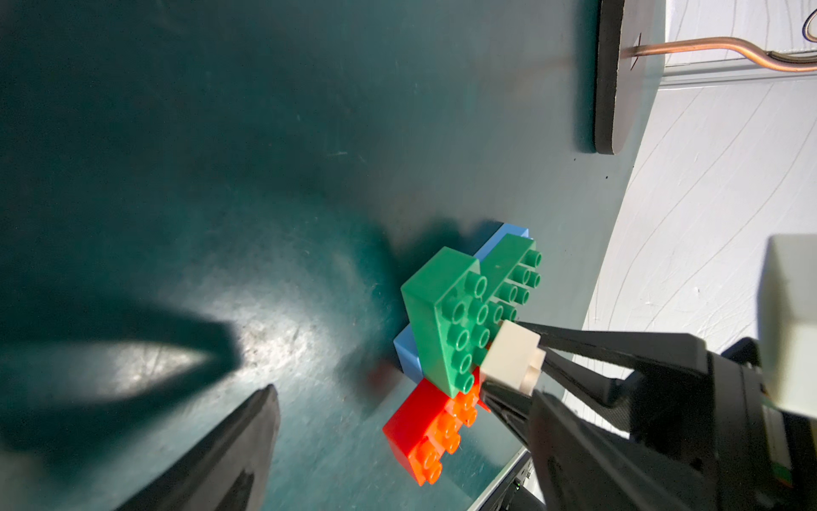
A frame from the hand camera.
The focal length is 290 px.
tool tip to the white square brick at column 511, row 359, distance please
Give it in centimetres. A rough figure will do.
7 centimetres

